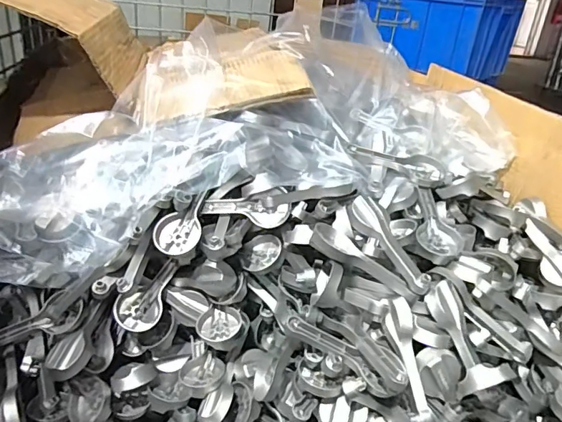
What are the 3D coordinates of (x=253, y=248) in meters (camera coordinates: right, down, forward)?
(-0.038, 0.051, 0.634)

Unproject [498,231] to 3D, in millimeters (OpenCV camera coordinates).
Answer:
(296, 27, 647)

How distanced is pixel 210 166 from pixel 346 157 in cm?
20.8

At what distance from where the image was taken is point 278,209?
63.0 centimetres

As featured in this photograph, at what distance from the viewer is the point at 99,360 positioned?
2.011 feet

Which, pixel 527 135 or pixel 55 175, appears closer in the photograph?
pixel 55 175

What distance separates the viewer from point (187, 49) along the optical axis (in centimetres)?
69.7

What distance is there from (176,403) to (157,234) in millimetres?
210

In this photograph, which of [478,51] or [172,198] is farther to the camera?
[478,51]

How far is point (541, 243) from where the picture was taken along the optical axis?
2.178ft

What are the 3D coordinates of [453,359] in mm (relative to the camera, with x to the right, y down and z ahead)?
(193, 166, 531)

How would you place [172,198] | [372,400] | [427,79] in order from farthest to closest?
[427,79]
[172,198]
[372,400]

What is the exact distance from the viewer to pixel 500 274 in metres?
0.597

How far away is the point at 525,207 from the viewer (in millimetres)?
722

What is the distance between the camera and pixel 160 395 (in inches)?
23.16

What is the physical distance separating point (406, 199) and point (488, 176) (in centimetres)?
18.2

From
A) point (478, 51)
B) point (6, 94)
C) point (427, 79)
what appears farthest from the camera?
point (478, 51)

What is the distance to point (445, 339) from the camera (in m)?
0.545

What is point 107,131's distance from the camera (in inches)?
23.87

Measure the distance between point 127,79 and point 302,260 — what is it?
0.365 meters

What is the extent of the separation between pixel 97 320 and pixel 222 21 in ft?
2.327

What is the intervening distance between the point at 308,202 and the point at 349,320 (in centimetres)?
16.0

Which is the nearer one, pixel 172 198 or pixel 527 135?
pixel 172 198
